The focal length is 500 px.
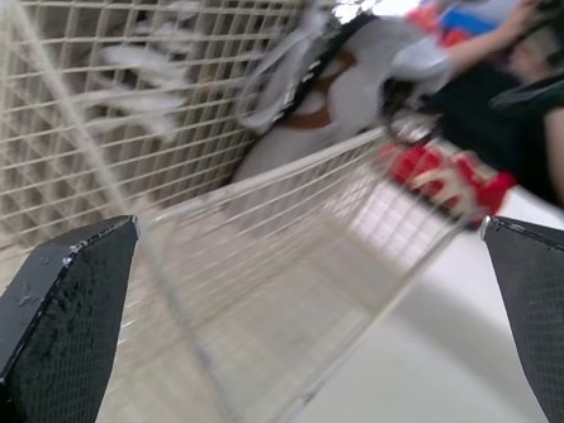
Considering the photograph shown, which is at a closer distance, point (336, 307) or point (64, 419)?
point (64, 419)

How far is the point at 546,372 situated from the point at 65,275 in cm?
7.5

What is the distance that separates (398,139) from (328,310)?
0.428 ft

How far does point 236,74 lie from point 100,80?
0.07 m

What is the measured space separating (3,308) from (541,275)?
3.19 inches

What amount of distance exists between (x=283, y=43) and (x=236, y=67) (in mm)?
26

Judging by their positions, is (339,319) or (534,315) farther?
(339,319)

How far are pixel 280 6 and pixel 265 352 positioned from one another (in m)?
0.19

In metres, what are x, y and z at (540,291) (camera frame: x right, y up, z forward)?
(0.042, -0.013, 0.083)

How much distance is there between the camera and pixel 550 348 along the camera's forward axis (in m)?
0.08

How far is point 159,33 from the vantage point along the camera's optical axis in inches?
7.74

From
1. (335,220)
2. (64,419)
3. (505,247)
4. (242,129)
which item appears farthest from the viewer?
(335,220)

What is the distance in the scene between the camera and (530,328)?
0.09m

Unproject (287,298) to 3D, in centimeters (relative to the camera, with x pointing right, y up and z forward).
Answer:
(0.3, -5.7, 33.3)

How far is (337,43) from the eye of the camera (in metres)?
0.26

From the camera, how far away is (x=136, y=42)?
0.20m

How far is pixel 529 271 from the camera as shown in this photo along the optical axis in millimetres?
87

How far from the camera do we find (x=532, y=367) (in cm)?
8.5

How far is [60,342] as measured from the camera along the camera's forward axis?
65mm

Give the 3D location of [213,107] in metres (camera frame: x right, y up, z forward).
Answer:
(-0.035, 0.053, 0.250)

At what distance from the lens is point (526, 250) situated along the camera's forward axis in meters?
0.09

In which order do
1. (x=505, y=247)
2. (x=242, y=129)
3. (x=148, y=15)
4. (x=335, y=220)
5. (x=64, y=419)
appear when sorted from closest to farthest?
(x=64, y=419), (x=505, y=247), (x=148, y=15), (x=242, y=129), (x=335, y=220)

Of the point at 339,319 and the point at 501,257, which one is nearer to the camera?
the point at 501,257
